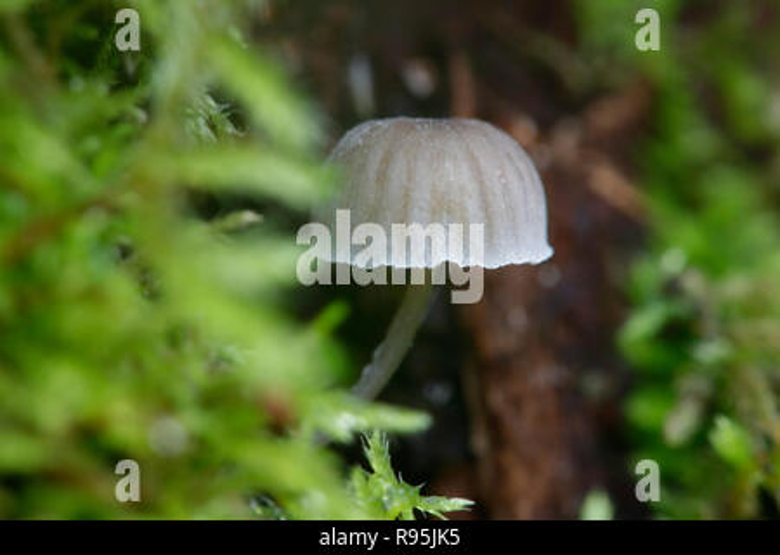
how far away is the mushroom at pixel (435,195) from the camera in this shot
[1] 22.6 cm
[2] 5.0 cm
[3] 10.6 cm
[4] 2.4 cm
[2]
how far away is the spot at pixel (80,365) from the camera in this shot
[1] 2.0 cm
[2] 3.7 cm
[2]
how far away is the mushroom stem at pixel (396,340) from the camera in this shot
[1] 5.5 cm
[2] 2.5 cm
[1]
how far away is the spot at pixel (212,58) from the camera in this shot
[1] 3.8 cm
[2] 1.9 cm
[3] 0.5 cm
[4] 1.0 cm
[1]
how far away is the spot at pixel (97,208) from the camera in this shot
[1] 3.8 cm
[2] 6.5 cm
[1]
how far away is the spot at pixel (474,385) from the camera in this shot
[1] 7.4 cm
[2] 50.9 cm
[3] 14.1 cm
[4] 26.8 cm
[1]
